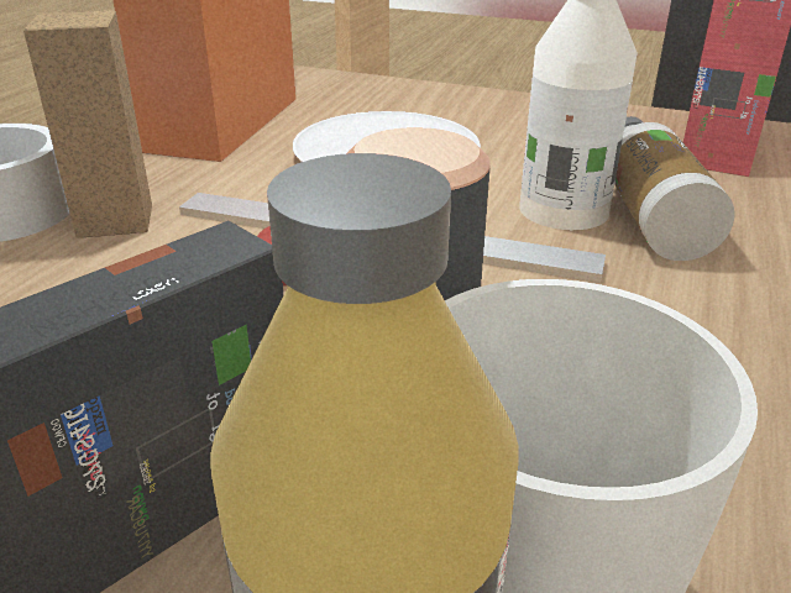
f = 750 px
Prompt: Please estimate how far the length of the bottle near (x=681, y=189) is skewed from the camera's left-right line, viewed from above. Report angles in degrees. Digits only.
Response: 90

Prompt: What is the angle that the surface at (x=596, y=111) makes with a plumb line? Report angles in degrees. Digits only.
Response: 0

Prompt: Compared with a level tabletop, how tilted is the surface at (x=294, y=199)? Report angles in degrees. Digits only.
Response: 0

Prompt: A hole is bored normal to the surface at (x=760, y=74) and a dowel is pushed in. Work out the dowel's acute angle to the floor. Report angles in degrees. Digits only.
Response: 0

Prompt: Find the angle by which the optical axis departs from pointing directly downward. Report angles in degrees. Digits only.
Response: 57

